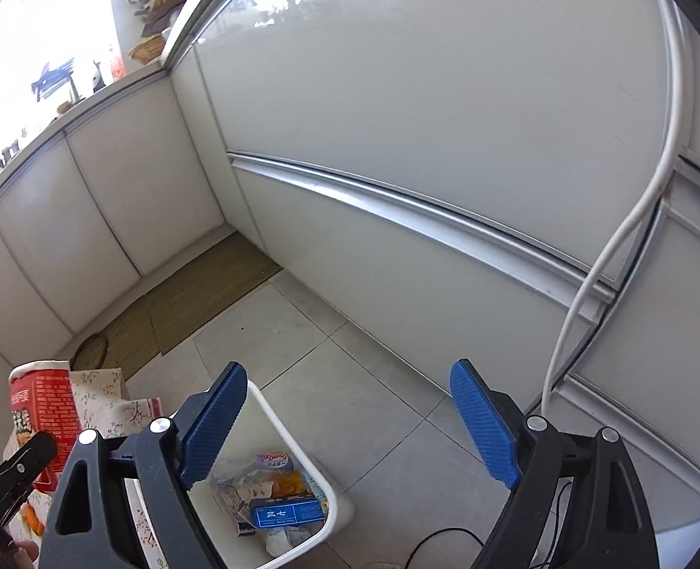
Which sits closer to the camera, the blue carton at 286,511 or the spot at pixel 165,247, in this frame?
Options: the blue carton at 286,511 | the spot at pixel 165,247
the blue carton at 286,511
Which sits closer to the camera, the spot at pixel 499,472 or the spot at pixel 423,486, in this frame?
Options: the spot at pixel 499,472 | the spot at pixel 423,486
the spot at pixel 499,472
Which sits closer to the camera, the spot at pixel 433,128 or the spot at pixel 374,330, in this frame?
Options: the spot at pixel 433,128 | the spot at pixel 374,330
the spot at pixel 433,128
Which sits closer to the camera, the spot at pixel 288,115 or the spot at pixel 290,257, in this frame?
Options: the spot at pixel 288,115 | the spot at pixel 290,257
the spot at pixel 288,115
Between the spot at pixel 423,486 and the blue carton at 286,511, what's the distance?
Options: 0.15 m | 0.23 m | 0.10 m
0.23 m
